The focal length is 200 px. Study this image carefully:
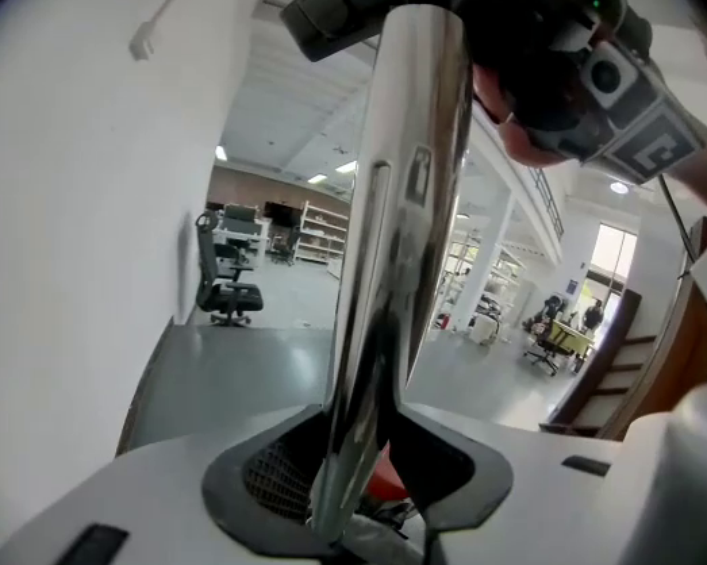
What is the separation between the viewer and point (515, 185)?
268.9 centimetres

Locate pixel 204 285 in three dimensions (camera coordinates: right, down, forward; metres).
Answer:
(-1.229, 0.004, 1.479)

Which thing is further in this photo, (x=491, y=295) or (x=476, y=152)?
(x=491, y=295)

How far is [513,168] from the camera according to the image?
2494 millimetres

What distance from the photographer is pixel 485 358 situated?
7.965 ft

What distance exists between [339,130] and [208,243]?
2909 mm

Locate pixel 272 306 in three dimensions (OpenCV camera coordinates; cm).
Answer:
(-115.9, 32.5, 278.5)

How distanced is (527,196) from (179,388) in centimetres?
514.9

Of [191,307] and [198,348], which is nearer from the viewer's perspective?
[198,348]

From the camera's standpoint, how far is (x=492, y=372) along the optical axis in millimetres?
2055

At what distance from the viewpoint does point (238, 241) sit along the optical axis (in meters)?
4.432

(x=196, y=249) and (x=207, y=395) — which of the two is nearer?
(x=207, y=395)

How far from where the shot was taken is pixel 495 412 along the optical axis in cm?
132.6

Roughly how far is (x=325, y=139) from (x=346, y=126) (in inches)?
30.28

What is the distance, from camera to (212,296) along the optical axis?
151.7 cm

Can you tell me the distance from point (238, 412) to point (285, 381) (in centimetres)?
36.6

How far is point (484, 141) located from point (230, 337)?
136.42 inches

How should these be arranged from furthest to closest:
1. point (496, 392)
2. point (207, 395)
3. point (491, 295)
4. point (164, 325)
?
point (491, 295) → point (496, 392) → point (164, 325) → point (207, 395)

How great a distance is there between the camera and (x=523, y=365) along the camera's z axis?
100.14 inches

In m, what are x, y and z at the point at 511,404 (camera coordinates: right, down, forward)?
(1.552, 1.151, 1.477)

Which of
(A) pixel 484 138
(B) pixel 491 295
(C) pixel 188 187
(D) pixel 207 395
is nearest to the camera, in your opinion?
(D) pixel 207 395

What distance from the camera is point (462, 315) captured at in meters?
3.131

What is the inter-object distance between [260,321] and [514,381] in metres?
3.203
